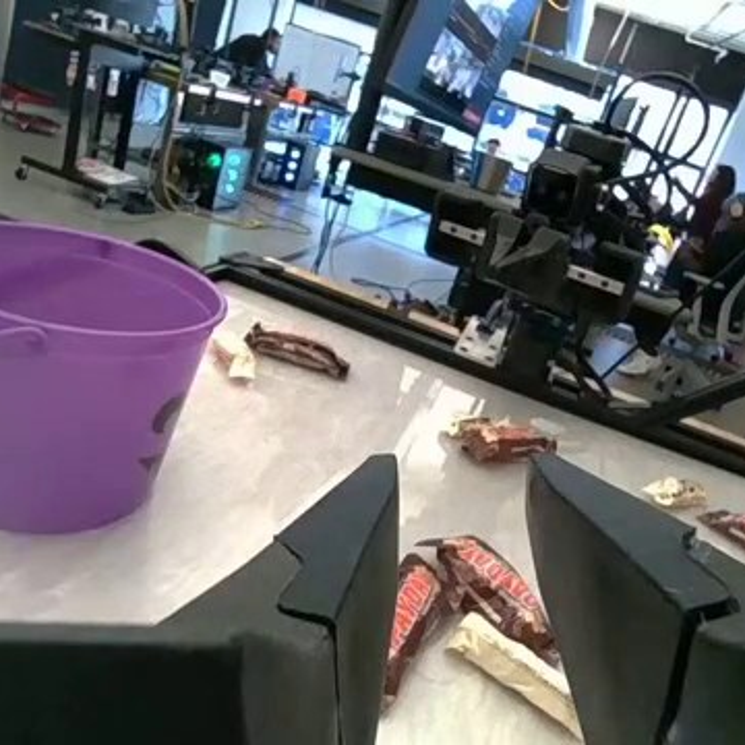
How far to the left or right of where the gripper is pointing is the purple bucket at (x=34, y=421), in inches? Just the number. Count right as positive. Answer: -7
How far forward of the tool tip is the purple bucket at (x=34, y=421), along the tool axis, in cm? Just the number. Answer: 17
